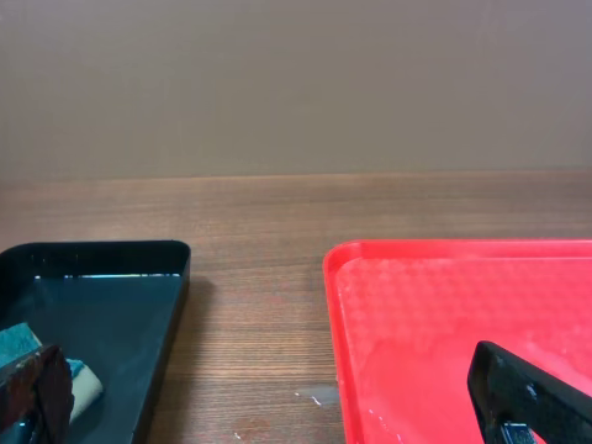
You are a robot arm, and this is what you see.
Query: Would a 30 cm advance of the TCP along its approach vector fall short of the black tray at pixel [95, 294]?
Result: No
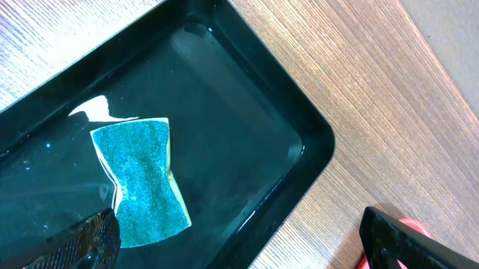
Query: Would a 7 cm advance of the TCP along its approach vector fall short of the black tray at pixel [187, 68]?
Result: Yes
